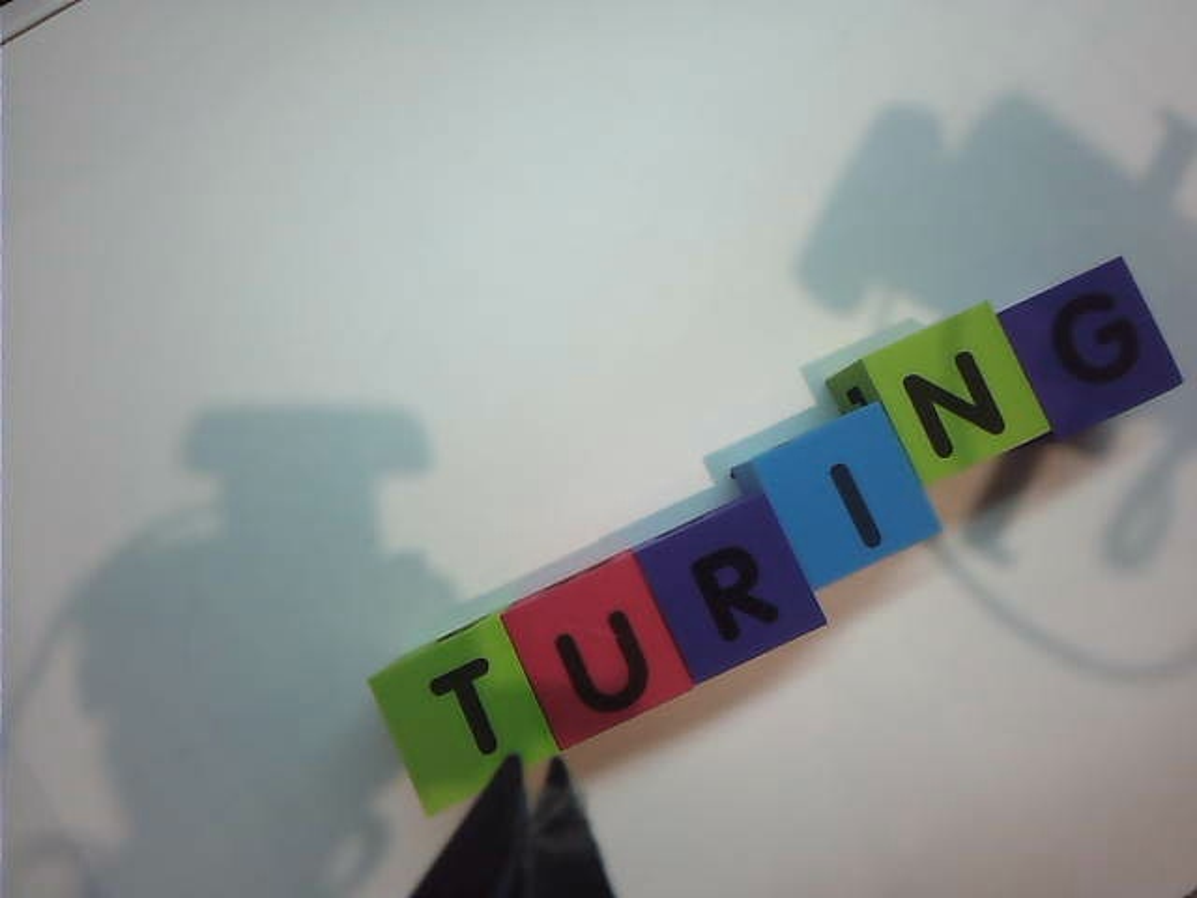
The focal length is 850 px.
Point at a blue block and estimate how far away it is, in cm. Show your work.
Pixel: (842, 485)
Edge pixels: (782, 525), (912, 464)
Size in the image = sqrt((912 - 782)^2 + (525 - 464)^2) = 144 px
Real size: about 5.0 cm
Distance = focal length * real size / size in the image = 850 * 5.0 / 144 = 29.5 cm
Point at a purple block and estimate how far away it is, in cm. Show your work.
Pixel: (1091, 347)
Edge pixels: (1060, 285), (1120, 410)
Size in the image = sqrt((1120 - 1060)^2 + (410 - 285)^2) = 139 px
Real size: about 4.8 cm
Distance = focal length * real size / size in the image = 850 * 4.8 / 139 = 29.4 cm
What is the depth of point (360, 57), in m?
0.358
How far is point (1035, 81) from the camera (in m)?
0.357
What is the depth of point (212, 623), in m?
0.343
